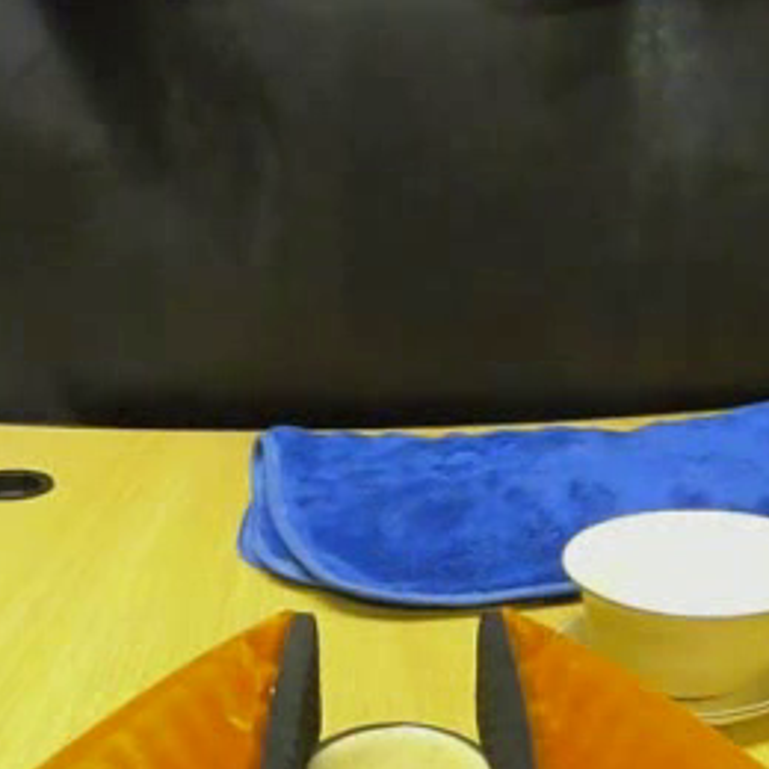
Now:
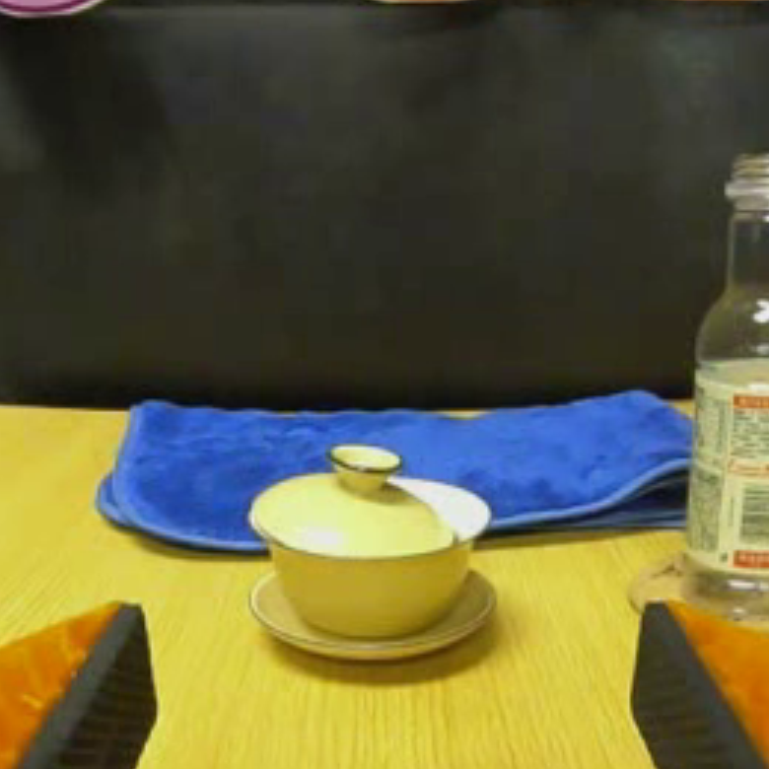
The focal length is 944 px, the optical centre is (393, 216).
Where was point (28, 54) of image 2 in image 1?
[92, 25]
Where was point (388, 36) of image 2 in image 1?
[516, 14]
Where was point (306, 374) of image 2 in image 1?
[411, 387]
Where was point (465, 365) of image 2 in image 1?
[589, 374]
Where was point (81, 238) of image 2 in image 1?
[161, 235]
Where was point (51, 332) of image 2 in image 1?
[123, 343]
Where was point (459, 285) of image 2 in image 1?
[587, 287]
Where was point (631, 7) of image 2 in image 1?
out of view
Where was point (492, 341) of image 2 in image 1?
[619, 347]
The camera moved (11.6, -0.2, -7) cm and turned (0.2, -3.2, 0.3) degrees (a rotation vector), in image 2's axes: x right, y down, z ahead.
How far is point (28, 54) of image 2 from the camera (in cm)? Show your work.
Match in image 1: (92, 25)
Lens distortion: too large to triangulate
Depth by eye ≈ 67.2 cm
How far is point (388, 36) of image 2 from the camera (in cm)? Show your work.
Match in image 1: (516, 14)
Lens distortion: too large to triangulate
Depth by eye ≈ 66.5 cm
